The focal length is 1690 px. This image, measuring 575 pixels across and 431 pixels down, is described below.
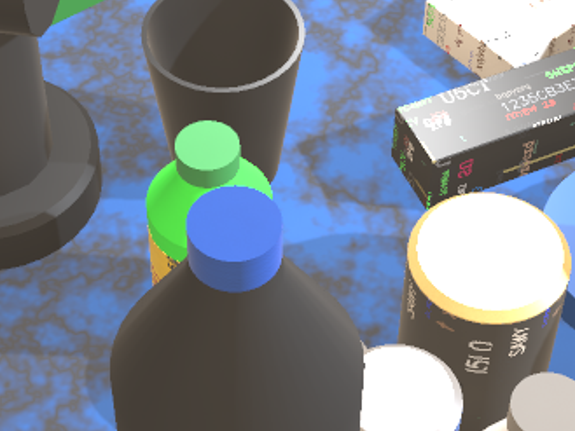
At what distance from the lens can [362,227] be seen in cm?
91.6

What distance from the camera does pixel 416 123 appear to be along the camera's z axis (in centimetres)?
90.8

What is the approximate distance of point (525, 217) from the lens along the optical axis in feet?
2.566

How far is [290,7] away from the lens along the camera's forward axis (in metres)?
0.873

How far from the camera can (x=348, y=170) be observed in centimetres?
94.1

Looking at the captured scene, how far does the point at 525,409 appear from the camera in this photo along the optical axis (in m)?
0.626
